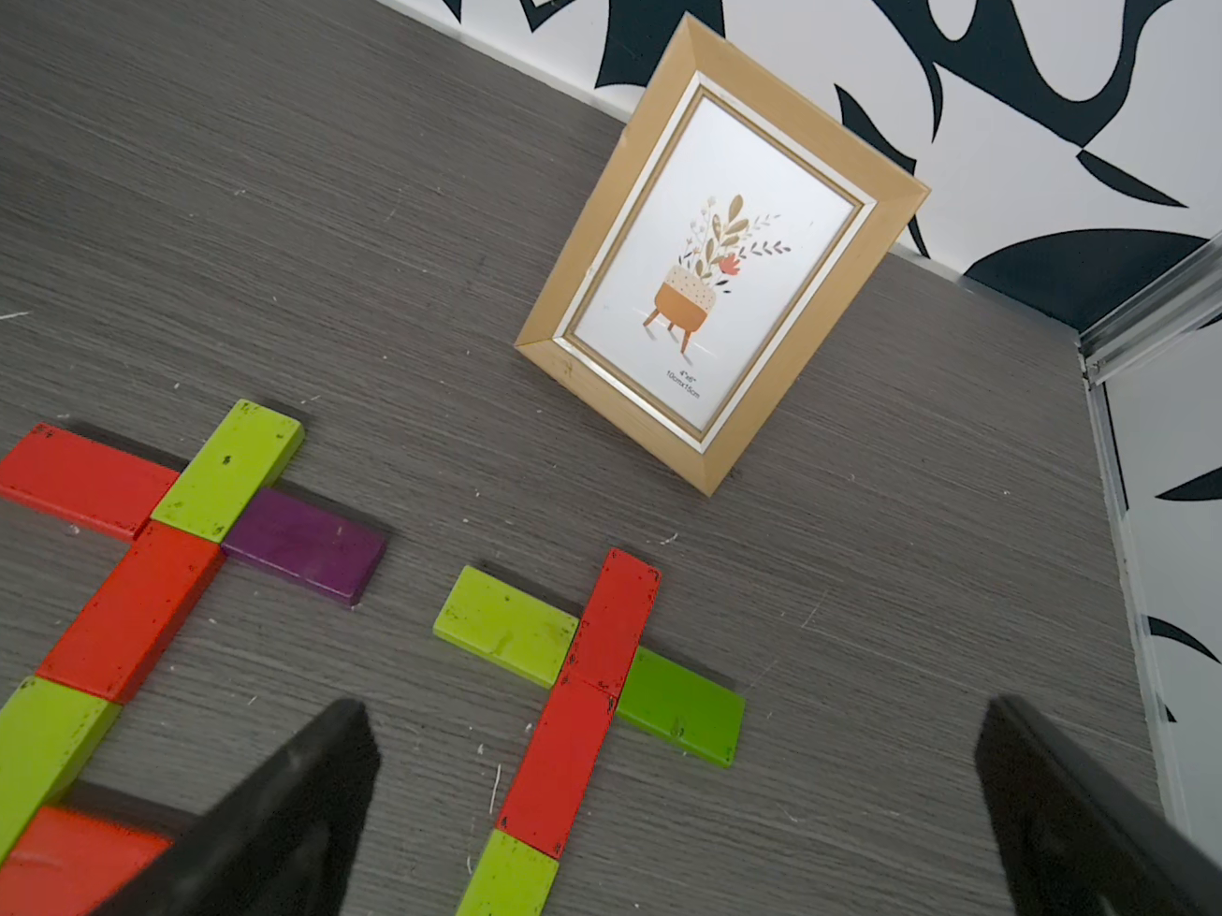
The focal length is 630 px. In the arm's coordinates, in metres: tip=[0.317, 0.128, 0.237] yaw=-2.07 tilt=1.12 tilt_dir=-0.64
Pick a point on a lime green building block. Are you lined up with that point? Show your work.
Lime green building block: at (512, 880)
Going straight down, the gripper lands at: (545, 811)
Error right in the image ≈ -0.009 m
Error up in the image ≈ -0.021 m
Image right, in the arm's axes = (cos(yaw), sin(yaw)) = (cos(-2.07), sin(-2.07)) = (-0.479, -0.878)
Image up, in the arm's axes = (-sin(yaw), cos(yaw)) = (0.878, -0.479)
Move = error right × image right + error up × image up = -0.009 × (-0.479, -0.878) + (-0.021) × (0.878, -0.479) = (-0.014, 0.018) m
Target = tip + move = (0.317, 0.128) + (-0.014, 0.018) = (0.303, 0.146) m
Distance to move = √((-0.014)² + 0.018²) = 0.023 m
Lined up (within 0.02 m)? 0.023 ≥ 0.02, so no
